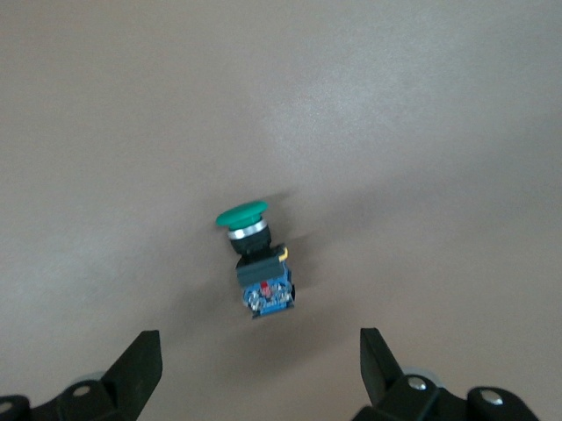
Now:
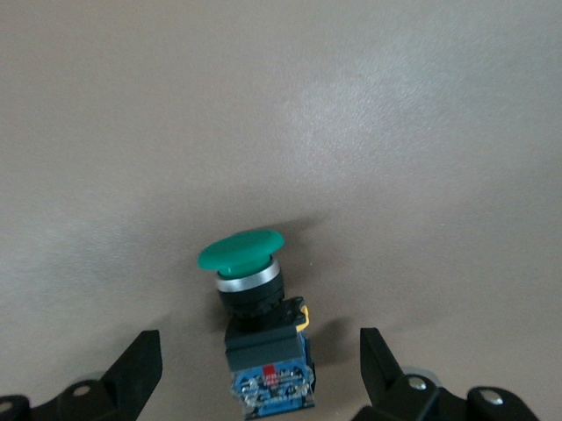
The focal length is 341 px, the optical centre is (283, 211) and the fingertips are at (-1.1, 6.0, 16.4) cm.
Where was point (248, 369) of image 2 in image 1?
[251, 285]
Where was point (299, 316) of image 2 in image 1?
[281, 251]
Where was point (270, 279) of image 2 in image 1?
[261, 229]
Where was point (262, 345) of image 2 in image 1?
[258, 269]
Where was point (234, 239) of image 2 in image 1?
[237, 208]
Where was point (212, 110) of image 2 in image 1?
[218, 127]
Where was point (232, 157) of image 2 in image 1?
[232, 155]
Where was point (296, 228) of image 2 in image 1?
[277, 199]
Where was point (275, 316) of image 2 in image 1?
[265, 251]
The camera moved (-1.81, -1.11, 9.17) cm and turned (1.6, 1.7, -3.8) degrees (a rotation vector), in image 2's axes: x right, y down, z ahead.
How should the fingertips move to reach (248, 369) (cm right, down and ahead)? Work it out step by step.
Same point in image 1: (251, 285)
Lens distortion: small
Without the rotation = (251, 285) rotated by (-1.6, -1.7, 3.8) degrees = (235, 293)
Shift in y = 293 - 369 = -76 px
Pixels from centre = 293 - 211 = 82 px
Depth = (focal length · move down - pixels from centre · move ahead) / shift = (341 · (-1.11) - 82 · 9.17) / (-76) = (-378.51 - 751.94) / (-76) = -1130.45 / (-76) = 14.9 cm
Right of the camera = (x - centre x) · depth / focal length = (248 - 283) · 14.9 / 341 = -1.5 cm
Down from the camera = (y - centre y) · depth / focal length = (369 - 211) · 14.9 / 341 = 6.9 cm
From the fingertips = (right, down, depth) - fingertips = (-1.5, 6.9, 14.9) - (-1.1, 6.0, 16.4) = (-0.4, 0.9, -1.5) cm
Between the fingers? yes
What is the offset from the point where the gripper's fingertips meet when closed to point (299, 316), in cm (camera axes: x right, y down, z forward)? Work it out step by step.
Same point in image 1: (281, 251)
Lens distortion: small
Without the rotation = (281, 251) rotated by (-1.6, -1.7, 3.8) degrees = (268, 260)
Shift in y = 260 - 316 = -56 px
Pixels from centre = 260 - 211 = 49 px
Depth = (focal length · move down - pixels from centre · move ahead) / shift = (341 · (-1.11) - 49 · 9.17) / (-56) = (-378.51 - 449.33) / (-56) = -827.84 / (-56) = 14.8 cm
Right of the camera = (x - centre x) · depth / focal length = (299 - 283) · 14.8 / 341 = 0.7 cm
Down from the camera = (y - centre y) · depth / focal length = (316 - 211) · 14.8 / 341 = 4.6 cm
From the fingertips = (right, down, depth) - fingertips = (0.7, 4.6, 14.8) - (-1.1, 6.0, 16.4) = (1.8, -1.4, -1.6) cm
Between the fingers? maybe
